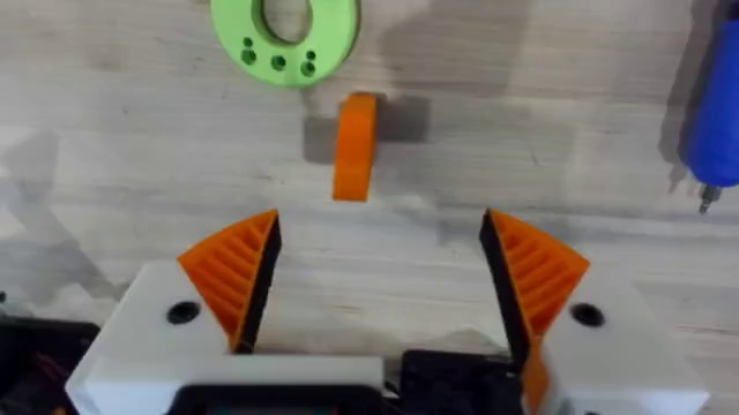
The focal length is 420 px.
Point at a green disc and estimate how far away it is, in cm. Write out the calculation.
Position in the image: (285, 63)
Edges: (222, 43), (352, 43)
Size in the image = 352 - 222 = 130 px
Real size: about 8.2 cm
Distance = focal length * real size / size in the image = 420 * 8.2 / 130 = 26.5 cm
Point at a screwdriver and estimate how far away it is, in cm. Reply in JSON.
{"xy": [714, 133], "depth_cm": 25.9}
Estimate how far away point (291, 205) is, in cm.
33.9
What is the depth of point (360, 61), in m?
0.285
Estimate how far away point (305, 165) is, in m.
0.322
